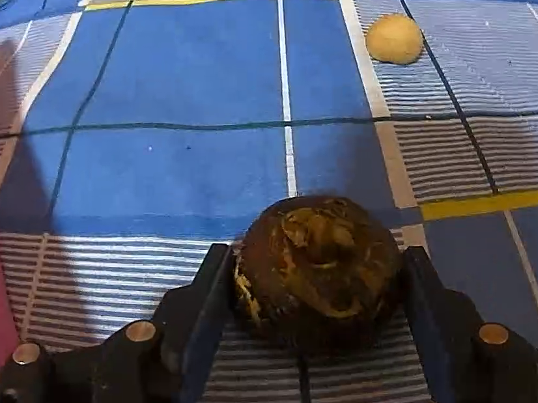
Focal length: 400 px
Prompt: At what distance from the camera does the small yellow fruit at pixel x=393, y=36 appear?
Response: 17.8 cm

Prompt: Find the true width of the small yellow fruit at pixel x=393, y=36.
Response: 2.8 cm

